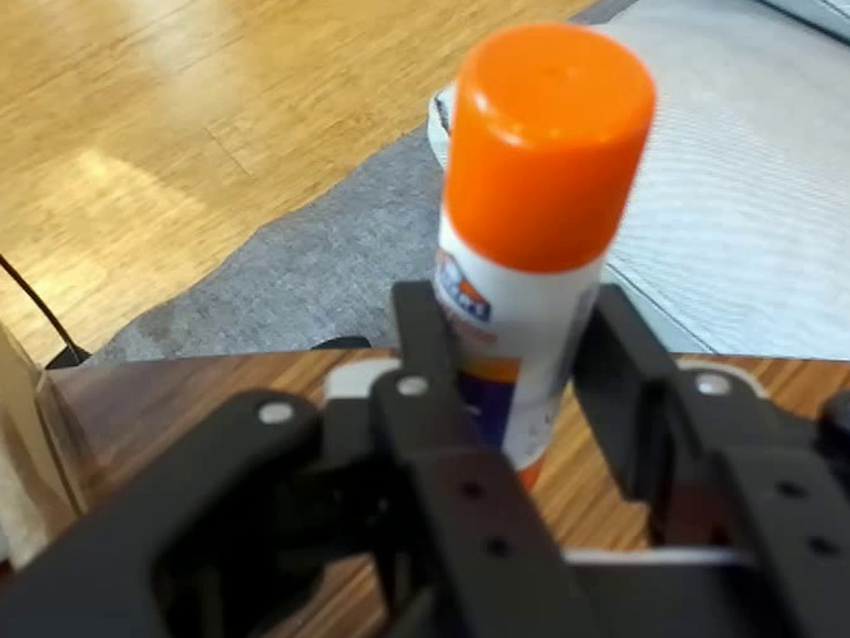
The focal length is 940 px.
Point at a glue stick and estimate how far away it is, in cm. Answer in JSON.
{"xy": [553, 103], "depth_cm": 12.2}
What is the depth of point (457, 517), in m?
0.092
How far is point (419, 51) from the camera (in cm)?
169.2
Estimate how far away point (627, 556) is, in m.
0.097
